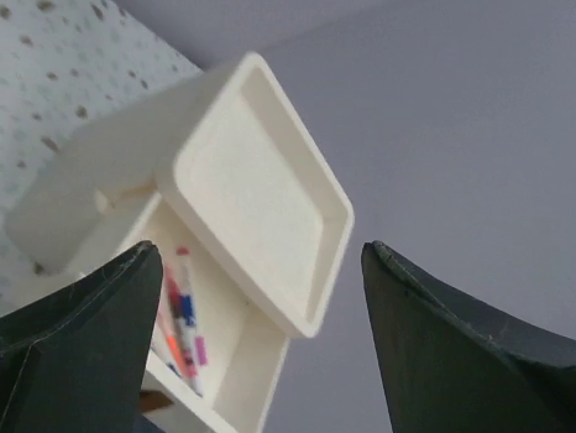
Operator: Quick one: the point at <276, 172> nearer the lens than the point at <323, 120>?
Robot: Yes.
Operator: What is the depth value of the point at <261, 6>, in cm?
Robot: 80.2 centimetres.
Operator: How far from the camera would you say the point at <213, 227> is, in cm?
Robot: 43.2 centimetres.
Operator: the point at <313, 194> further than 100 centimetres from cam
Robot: No.
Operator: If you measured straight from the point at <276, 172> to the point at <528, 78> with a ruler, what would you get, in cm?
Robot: 36.3 centimetres.
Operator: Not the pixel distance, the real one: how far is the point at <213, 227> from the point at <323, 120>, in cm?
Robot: 41.2 centimetres.
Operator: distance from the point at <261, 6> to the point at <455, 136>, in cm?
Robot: 39.0 centimetres.
